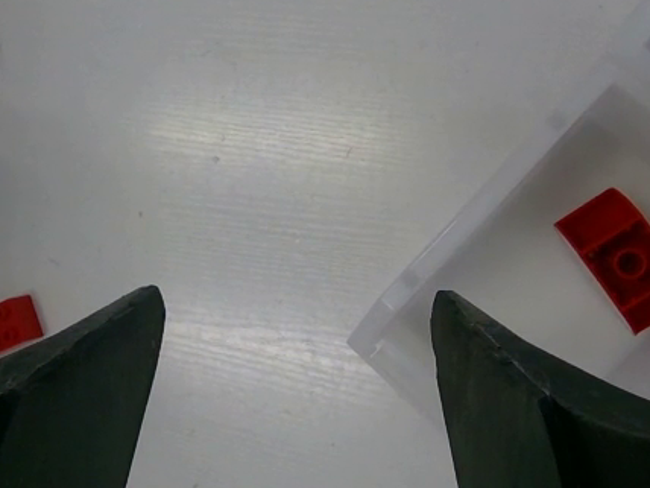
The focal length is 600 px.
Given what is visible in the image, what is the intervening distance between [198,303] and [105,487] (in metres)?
0.263

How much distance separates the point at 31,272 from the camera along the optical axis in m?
0.409

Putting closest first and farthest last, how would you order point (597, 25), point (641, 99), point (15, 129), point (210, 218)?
point (641, 99)
point (597, 25)
point (210, 218)
point (15, 129)

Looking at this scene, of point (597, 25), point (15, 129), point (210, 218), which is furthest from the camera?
point (15, 129)

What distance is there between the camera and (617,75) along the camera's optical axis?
0.748 ft

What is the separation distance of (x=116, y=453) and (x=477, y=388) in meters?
0.071

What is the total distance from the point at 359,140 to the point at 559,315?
0.142 metres

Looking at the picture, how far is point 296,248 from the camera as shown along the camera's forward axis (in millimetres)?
352

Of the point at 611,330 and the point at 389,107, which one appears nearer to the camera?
the point at 611,330

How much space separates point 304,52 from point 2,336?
275mm

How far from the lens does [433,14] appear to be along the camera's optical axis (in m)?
0.323

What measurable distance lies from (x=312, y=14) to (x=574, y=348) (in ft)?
0.766

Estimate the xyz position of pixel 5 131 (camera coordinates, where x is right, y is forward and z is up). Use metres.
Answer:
(-0.224, 0.410, 0.079)

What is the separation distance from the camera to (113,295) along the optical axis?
390 millimetres

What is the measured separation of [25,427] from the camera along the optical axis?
8.2cm

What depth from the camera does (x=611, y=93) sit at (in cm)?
23.3

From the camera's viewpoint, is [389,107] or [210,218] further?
[210,218]

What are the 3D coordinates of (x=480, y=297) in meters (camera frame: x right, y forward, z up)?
(0.083, 0.321, -0.028)

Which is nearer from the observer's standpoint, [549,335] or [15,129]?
[549,335]

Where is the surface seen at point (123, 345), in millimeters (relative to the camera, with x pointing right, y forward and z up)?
(-41, 122, -21)

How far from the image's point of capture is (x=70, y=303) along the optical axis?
401mm

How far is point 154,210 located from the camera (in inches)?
14.90

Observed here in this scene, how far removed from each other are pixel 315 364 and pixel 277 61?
18.0cm
